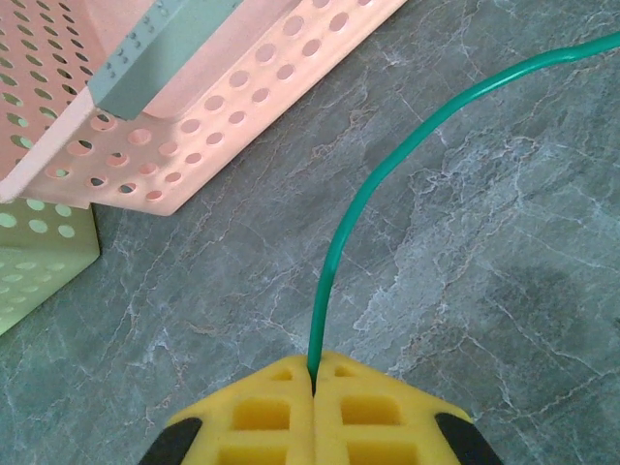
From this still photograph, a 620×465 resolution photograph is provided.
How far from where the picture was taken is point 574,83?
0.13 m

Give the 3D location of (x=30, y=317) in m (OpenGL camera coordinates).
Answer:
(-0.202, -0.063, -0.268)

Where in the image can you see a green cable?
(387, 165)

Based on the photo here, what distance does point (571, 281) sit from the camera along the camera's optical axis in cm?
12.2

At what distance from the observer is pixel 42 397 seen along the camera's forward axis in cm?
24.5

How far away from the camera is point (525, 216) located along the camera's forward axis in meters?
0.13

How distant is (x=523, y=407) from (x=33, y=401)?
0.29m

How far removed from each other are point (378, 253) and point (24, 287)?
21.7cm

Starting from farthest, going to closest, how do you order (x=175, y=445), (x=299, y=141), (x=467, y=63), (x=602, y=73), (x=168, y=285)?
1. (x=168, y=285)
2. (x=299, y=141)
3. (x=467, y=63)
4. (x=602, y=73)
5. (x=175, y=445)

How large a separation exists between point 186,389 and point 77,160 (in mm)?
120

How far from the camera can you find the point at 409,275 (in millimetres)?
147

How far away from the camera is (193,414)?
0.07 meters

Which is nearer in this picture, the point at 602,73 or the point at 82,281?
the point at 602,73

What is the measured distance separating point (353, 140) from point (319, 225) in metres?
0.04

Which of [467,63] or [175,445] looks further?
[467,63]

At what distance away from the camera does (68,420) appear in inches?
9.03

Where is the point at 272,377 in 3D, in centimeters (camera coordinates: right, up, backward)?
(-0.9, -3.1, -7.8)

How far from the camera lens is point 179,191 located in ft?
0.64
